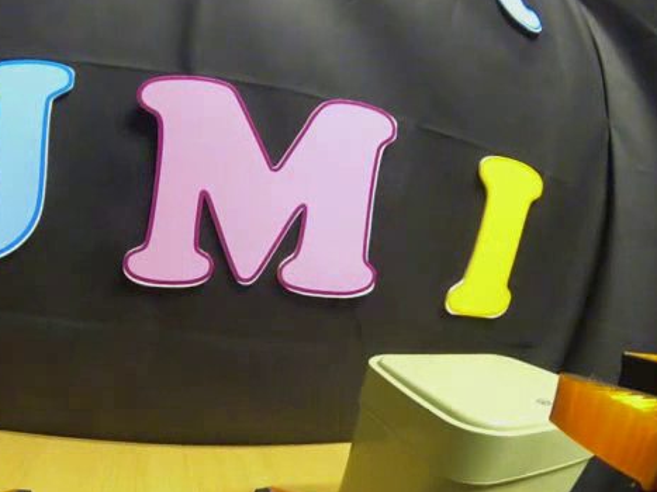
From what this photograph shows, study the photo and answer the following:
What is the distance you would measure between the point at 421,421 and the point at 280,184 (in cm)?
40.2

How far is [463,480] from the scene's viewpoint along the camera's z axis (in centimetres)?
26.3

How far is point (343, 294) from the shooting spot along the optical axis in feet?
2.137

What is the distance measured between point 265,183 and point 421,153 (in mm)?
266

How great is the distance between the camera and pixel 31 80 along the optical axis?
0.456 metres

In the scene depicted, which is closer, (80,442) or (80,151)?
(80,151)

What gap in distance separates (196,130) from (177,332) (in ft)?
1.038

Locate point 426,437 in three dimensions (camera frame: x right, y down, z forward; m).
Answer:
(0.082, 0.146, 0.295)

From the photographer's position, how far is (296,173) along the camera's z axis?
0.612m

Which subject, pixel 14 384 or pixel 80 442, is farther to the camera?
pixel 80 442

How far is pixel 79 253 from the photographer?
51.2 cm

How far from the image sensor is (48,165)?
0.481m

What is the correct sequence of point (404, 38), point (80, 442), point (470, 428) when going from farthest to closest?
point (404, 38), point (80, 442), point (470, 428)

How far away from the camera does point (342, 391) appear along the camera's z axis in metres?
0.689

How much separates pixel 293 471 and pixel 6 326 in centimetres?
51.5

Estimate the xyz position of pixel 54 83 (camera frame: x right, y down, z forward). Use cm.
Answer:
(-32.5, -25.5, 47.0)

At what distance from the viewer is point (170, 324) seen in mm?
580

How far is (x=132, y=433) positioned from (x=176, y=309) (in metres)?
0.256

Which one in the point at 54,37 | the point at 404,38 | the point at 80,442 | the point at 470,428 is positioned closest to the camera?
the point at 470,428

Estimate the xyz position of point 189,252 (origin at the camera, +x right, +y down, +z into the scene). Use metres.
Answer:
(-0.180, 0.009, 0.564)

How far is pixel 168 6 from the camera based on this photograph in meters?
0.523

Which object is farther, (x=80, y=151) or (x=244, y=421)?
(x=244, y=421)

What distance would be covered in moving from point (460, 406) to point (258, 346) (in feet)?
1.304
